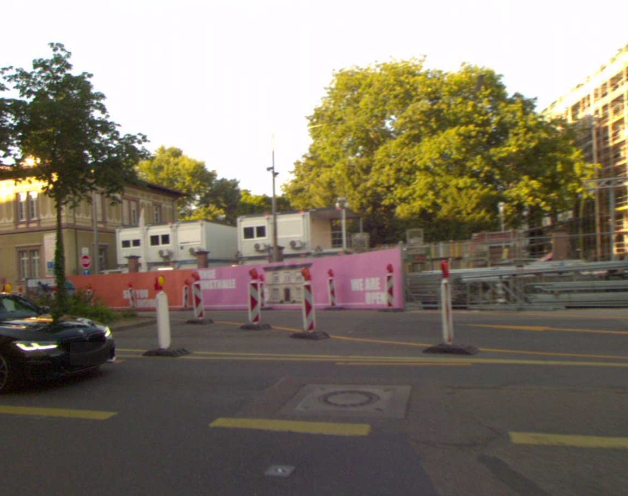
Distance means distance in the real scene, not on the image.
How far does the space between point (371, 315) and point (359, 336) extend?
4710mm

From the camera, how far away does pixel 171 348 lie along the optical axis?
10.8 m

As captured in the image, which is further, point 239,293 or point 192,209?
point 192,209

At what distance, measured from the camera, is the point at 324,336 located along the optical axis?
1071cm

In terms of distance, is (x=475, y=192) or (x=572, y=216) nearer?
(x=475, y=192)

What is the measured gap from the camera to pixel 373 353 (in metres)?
8.80

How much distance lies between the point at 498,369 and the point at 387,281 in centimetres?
859

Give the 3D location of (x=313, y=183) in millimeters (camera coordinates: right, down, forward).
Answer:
(-114, -5631, 44717)

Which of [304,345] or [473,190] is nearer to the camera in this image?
[304,345]

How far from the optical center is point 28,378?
21.5ft

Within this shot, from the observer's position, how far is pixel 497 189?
1850 inches

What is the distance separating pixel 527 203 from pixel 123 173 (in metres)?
35.5

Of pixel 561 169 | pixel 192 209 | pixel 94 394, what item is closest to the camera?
pixel 94 394

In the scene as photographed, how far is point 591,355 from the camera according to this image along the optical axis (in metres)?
7.96

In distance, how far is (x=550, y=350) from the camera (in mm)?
8407

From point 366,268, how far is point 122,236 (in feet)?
81.1

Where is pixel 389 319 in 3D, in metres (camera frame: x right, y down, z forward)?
(2.06, 2.01, 13.71)

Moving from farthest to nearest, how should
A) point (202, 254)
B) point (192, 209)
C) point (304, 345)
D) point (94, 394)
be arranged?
point (192, 209), point (202, 254), point (304, 345), point (94, 394)

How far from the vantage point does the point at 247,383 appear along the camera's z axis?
7212mm

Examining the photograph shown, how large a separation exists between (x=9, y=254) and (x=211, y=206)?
30.8 m

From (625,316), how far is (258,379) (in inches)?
384

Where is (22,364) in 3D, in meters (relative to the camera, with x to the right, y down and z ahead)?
(-3.89, 1.55, 6.34)

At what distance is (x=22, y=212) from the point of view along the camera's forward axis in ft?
123
